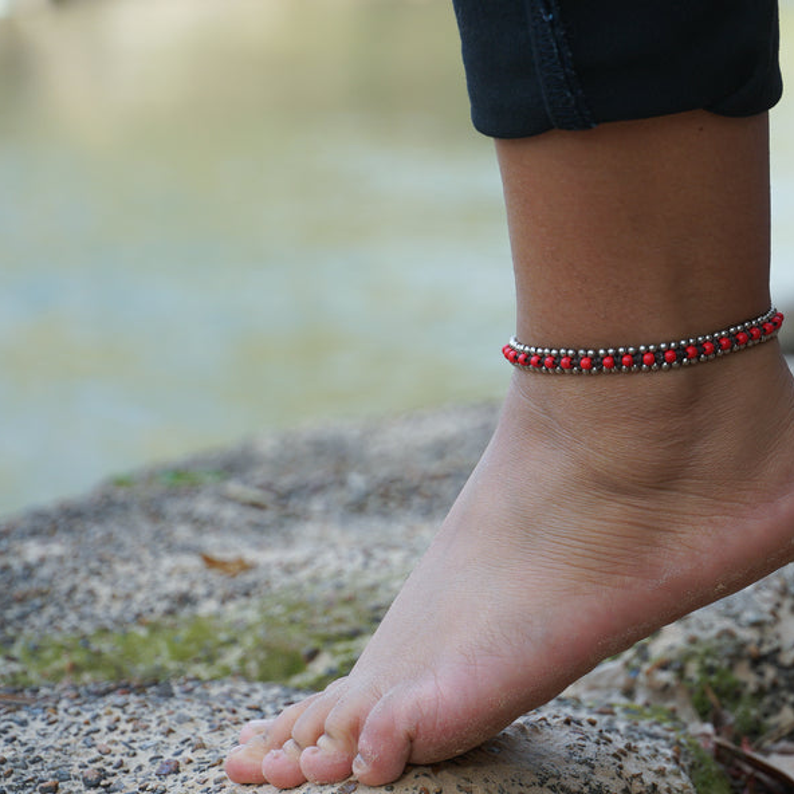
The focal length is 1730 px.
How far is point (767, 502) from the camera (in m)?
0.568
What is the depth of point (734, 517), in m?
0.563
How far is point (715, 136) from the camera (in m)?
0.505
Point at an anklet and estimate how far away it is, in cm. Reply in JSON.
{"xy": [645, 353], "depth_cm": 53.3}
